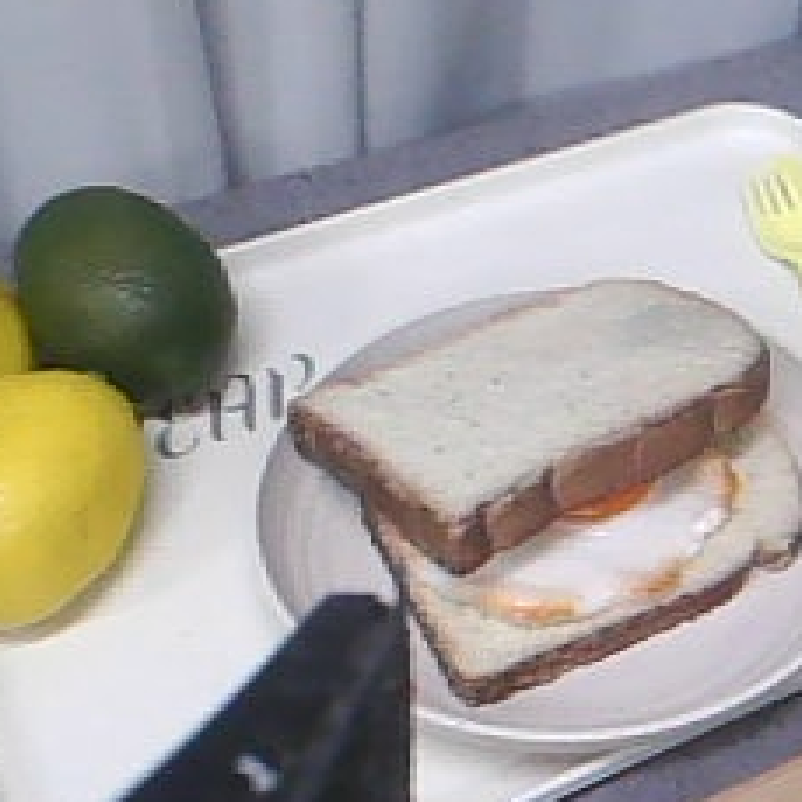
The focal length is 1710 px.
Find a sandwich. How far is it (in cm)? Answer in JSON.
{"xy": [572, 474], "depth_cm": 49.7}
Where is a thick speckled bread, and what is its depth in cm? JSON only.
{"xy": [583, 390], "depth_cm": 52.9}
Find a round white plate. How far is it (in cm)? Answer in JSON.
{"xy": [698, 670], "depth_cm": 51.1}
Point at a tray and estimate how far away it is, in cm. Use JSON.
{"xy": [61, 712], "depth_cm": 50.0}
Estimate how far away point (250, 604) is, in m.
0.53
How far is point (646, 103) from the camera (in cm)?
74.4
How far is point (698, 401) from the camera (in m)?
0.52
